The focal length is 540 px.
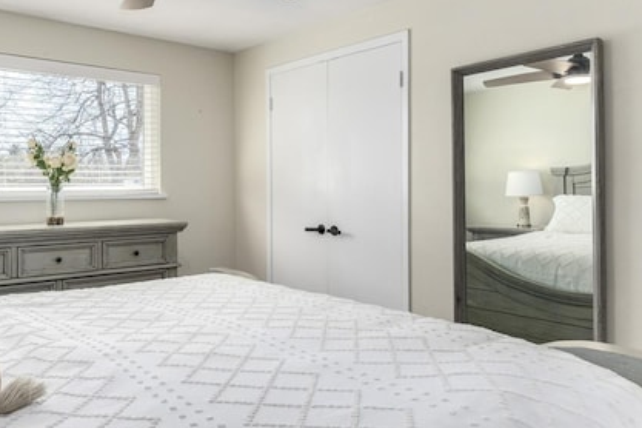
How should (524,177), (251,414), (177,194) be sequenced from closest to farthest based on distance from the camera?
(251,414) → (524,177) → (177,194)

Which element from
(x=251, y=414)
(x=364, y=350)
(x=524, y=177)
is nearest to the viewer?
(x=251, y=414)

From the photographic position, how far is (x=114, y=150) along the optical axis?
12.9 feet

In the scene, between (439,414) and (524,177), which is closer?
(439,414)

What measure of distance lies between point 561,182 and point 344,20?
1.81m

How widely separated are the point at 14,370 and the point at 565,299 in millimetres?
2374

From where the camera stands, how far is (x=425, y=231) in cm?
330

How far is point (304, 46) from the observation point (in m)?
3.96

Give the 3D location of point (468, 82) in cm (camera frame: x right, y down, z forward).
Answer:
(80, -73, 305)

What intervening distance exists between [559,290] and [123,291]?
6.64ft

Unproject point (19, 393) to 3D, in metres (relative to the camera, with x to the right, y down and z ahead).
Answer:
(-0.61, 0.36, 1.05)

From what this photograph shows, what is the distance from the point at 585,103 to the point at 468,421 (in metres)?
2.02

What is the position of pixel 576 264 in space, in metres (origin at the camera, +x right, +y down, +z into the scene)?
(1.17, 0.23, 2.66)

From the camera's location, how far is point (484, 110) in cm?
298

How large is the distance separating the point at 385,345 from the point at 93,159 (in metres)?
3.02

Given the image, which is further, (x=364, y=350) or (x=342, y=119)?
(x=342, y=119)

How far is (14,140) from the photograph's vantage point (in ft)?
11.3

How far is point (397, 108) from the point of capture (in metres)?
3.40

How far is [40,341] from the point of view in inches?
58.1

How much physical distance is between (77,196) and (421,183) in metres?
2.34

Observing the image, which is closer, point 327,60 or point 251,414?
point 251,414

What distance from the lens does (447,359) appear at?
1428 mm

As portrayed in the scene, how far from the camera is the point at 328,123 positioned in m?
3.82
